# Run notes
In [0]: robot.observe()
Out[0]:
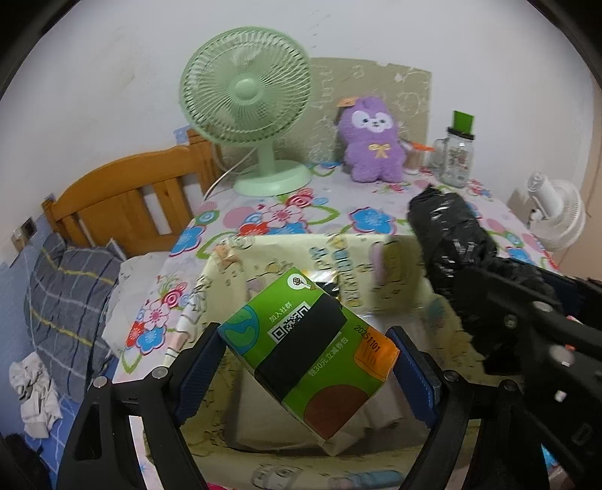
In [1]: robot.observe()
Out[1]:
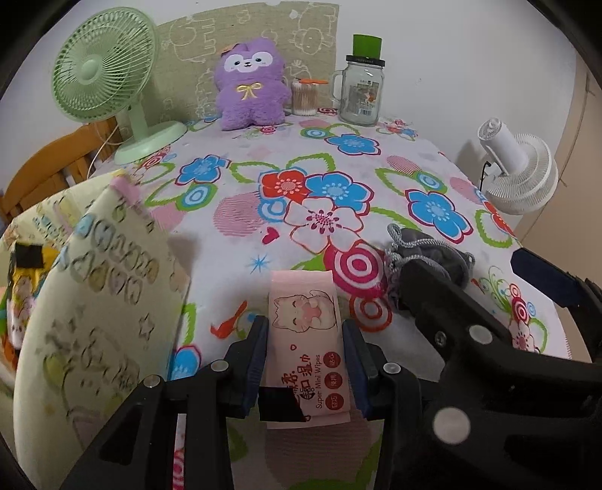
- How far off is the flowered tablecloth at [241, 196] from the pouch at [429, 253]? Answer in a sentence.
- A string stretched from the pouch at [429, 253] to the flowered tablecloth at [241, 196] would measure 7.0 in.
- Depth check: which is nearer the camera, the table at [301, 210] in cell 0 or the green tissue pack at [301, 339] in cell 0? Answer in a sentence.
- Between the table at [301, 210] in cell 0 and the green tissue pack at [301, 339] in cell 0, the lens is nearest to the green tissue pack.
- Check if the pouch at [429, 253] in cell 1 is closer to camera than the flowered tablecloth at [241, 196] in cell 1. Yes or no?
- yes
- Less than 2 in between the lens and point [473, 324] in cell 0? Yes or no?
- no
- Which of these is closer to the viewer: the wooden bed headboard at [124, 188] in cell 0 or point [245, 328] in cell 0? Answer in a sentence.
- When the wooden bed headboard at [124, 188] in cell 0 and point [245, 328] in cell 0 are compared by distance to the camera, the closer is point [245, 328] in cell 0.
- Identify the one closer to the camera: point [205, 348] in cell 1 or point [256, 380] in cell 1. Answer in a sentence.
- Between point [205, 348] in cell 1 and point [256, 380] in cell 1, the one closer to the camera is point [256, 380] in cell 1.
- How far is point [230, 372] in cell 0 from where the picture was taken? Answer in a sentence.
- Point [230, 372] in cell 0 lies at roughly 5.9 in from the camera.
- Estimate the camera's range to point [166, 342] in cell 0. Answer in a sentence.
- In camera coordinates, point [166, 342] in cell 0 has a depth of 8.3 in.
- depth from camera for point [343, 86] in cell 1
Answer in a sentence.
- In camera coordinates, point [343, 86] in cell 1 has a depth of 13.1 in.
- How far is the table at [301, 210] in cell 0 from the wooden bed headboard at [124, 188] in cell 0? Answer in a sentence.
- A straight line from the table at [301, 210] in cell 0 to the wooden bed headboard at [124, 188] in cell 0 would be 23.4 in long.
